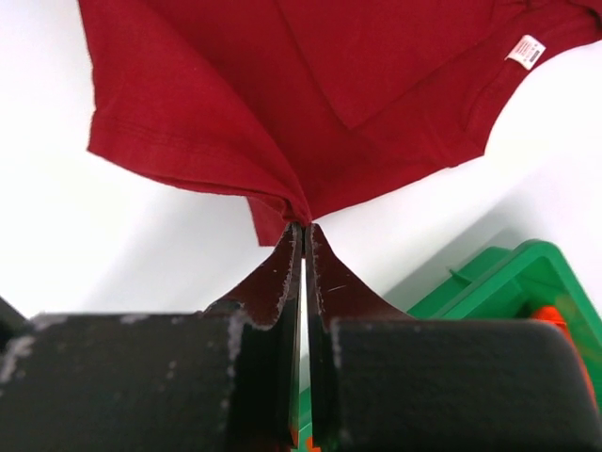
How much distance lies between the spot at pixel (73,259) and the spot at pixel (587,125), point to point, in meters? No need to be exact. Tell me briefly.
Somewhere around 0.49 m.

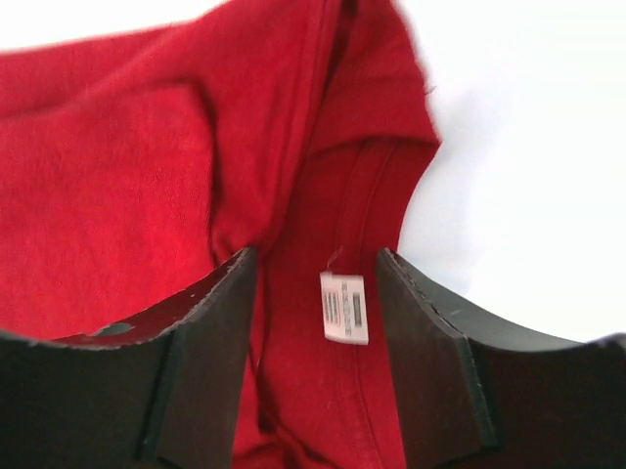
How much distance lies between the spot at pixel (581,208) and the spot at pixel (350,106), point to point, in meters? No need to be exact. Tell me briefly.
Somewhere around 0.10 m.

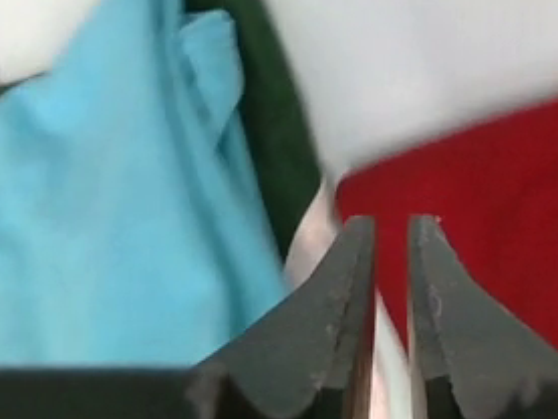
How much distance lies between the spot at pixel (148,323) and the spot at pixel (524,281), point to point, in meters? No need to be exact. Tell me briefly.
Somewhere around 0.13 m.

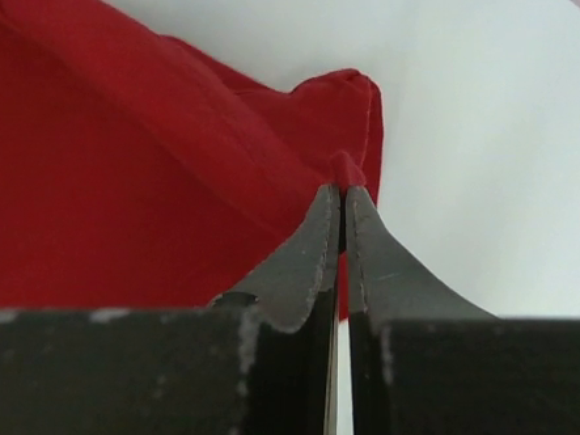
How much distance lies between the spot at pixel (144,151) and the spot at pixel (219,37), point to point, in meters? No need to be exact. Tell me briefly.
Somewhere around 0.11 m.

